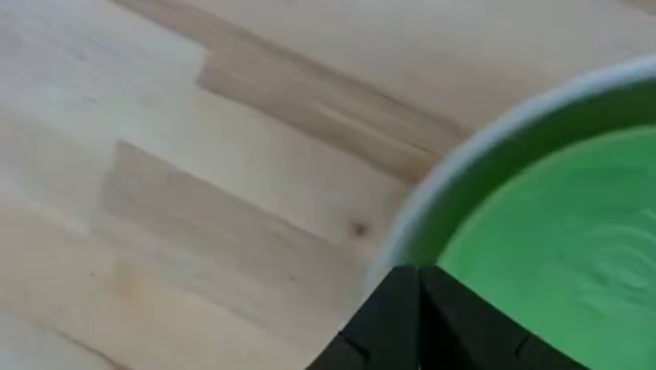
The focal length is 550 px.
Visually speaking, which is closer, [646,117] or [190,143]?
[646,117]

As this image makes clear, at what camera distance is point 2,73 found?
0.687ft

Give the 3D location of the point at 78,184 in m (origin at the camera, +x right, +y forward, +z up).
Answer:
(-0.092, 0.212, 0.000)

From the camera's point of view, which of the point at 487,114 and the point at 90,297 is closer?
the point at 487,114

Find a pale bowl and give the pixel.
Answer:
(546, 111)

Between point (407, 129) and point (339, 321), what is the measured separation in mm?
74

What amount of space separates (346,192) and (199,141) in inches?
2.16

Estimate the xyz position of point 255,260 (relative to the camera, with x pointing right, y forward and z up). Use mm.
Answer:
(-26, 203, -28)

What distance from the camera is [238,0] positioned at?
0.186m

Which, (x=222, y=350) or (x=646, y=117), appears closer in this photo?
(x=646, y=117)

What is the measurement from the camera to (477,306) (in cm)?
8.4

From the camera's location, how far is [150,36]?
0.195 meters

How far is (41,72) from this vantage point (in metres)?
0.206

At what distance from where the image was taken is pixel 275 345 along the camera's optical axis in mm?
208

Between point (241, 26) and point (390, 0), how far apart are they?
0.050m

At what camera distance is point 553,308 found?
15.9 centimetres

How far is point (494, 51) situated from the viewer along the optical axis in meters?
0.171

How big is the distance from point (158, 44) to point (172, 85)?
14 millimetres
